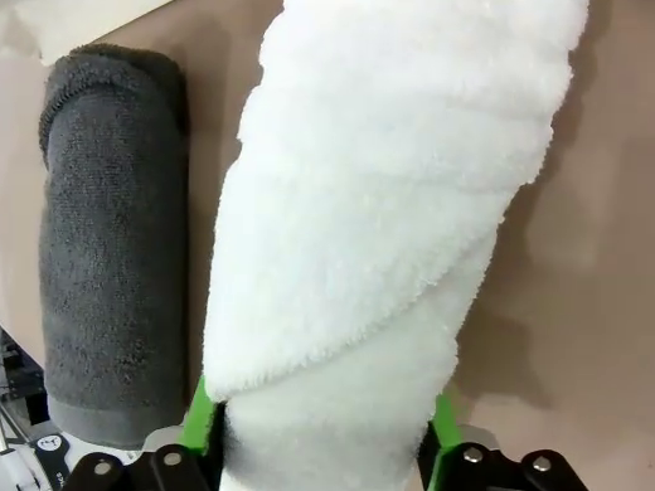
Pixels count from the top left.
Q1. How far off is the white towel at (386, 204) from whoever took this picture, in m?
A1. Approx. 0.093m.

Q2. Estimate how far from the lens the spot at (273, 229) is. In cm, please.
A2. Approx. 9.6cm.

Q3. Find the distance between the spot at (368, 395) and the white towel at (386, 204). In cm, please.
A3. Approx. 4.5cm.

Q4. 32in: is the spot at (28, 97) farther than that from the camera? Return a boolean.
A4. False

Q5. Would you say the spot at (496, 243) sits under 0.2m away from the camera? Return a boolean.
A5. True

